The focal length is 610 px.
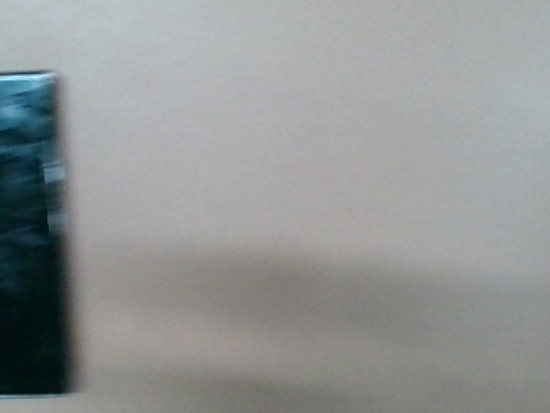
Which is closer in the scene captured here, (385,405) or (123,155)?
(123,155)

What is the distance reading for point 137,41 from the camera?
0.29 m

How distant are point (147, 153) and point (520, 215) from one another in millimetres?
189

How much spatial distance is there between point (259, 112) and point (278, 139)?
1.6 cm

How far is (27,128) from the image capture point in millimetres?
284

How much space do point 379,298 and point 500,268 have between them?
6.3 centimetres

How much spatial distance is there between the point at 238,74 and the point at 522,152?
0.15m

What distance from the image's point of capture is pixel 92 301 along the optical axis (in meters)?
0.30

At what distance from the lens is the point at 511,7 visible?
30.8cm

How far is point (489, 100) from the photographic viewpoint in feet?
1.02

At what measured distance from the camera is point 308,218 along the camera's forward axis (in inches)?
12.07

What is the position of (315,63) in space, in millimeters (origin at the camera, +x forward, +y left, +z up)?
(299, -19, 69)

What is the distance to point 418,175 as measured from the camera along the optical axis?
311 mm

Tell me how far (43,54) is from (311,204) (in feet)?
0.49

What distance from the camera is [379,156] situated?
1.009 feet

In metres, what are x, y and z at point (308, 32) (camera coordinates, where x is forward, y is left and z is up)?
(0.297, -0.015, 0.084)

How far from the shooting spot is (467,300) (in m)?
0.32

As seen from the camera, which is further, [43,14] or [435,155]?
[435,155]

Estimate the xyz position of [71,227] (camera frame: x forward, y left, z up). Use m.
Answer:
(0.293, 0.101, -0.011)

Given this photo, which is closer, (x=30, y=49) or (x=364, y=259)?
(x=30, y=49)

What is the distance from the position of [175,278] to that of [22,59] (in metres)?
0.13
